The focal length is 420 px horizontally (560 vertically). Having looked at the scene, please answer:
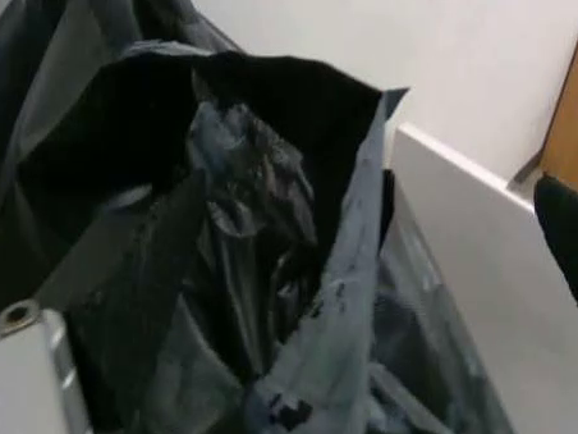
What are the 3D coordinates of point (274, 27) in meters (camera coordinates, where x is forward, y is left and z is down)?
(0.322, 0.011, -0.111)

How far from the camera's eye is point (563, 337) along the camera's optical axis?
1.419 feet

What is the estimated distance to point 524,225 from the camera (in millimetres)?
443

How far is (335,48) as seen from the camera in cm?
38.1

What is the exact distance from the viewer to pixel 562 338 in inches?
17.09

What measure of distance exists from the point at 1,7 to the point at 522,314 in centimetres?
50.7

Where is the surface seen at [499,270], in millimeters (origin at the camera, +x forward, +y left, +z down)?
(472, -251, 48)

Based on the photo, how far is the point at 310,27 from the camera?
13.72 inches

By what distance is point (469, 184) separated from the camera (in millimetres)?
473

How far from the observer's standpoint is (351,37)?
0.391m

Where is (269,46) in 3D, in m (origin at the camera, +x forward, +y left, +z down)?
(0.325, 0.015, -0.101)

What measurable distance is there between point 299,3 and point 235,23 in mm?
63

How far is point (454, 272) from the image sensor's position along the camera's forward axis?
511 mm

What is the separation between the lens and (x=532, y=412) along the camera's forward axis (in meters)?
0.475
